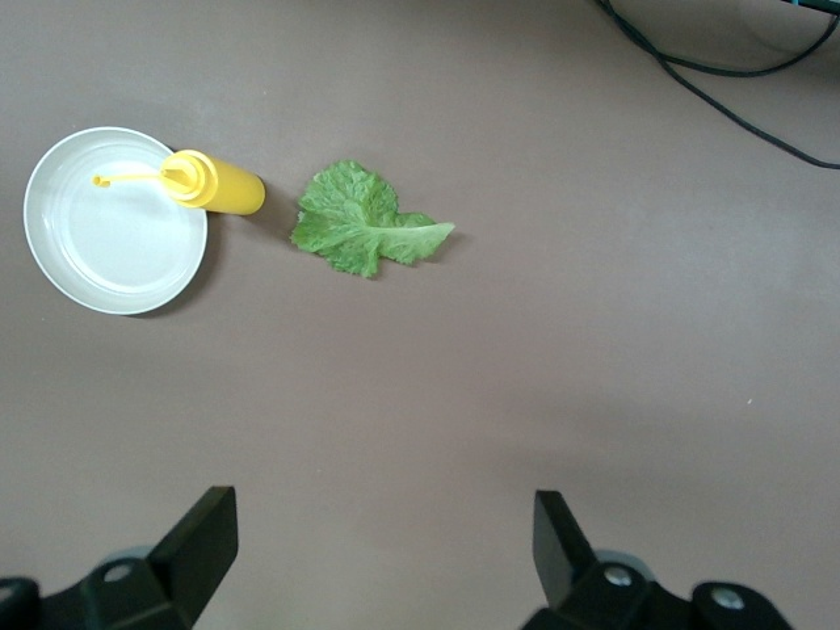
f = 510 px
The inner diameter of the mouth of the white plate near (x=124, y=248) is 18 centimeters.
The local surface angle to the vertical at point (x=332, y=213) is 83°.
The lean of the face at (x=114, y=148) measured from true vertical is 68°.
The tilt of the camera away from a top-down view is 8°.
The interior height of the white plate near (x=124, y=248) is 2 centimeters.
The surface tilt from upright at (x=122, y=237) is 89°.
